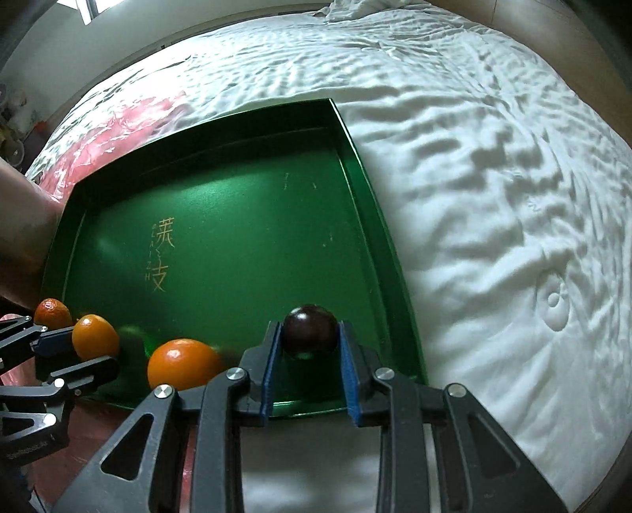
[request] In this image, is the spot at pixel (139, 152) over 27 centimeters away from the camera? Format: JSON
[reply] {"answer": false}
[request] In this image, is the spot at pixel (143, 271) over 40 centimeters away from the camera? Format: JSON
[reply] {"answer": false}
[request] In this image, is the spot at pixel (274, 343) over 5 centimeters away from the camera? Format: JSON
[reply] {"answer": true}
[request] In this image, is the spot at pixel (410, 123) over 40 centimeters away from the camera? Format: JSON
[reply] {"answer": false}
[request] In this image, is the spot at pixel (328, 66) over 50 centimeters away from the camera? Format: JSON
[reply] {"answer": false}
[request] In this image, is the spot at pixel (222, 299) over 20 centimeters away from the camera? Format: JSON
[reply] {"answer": false}
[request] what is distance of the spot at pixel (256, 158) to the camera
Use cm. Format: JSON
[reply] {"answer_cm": 18.7}
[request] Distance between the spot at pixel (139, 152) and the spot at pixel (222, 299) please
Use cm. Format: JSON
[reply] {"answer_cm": 17.7}
